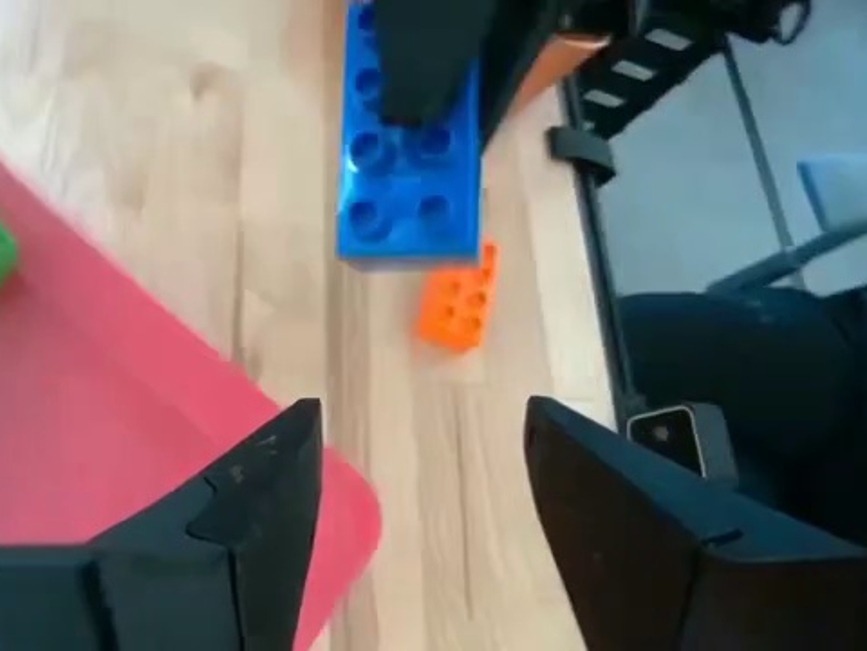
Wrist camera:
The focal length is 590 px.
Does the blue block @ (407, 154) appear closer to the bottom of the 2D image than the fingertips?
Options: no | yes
no

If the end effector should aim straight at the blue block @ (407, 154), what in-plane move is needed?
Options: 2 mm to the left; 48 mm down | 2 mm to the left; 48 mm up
2 mm to the left; 48 mm up

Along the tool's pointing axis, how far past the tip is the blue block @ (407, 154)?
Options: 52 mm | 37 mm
37 mm

